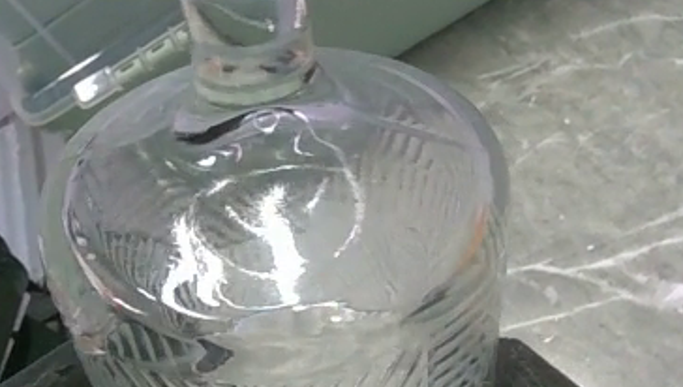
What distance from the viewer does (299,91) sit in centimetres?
10.3

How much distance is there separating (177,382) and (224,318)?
1.3 cm

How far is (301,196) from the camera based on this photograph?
0.10 metres

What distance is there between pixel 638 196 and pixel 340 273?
1.061 feet

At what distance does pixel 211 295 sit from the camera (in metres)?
0.10

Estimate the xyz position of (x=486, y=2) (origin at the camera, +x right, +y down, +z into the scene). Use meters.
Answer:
(0.088, -0.115, 0.505)

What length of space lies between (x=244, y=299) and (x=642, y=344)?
0.29m

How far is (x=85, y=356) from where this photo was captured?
0.12 metres

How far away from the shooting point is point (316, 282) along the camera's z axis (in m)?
0.10

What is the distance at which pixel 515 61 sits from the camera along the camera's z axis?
0.47 m

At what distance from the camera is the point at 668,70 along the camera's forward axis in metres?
0.42

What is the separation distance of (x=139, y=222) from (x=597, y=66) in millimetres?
384

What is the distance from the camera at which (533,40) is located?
18.62 inches

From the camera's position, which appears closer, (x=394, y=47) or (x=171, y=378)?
(x=171, y=378)

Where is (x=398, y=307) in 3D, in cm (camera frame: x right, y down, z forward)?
(0.7, 1.4, 9.8)

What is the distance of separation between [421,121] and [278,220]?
0.02m

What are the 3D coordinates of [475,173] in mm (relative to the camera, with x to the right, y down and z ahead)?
(17, -2, 106)

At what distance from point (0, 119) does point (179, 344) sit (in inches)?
25.21

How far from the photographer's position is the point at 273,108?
102 mm
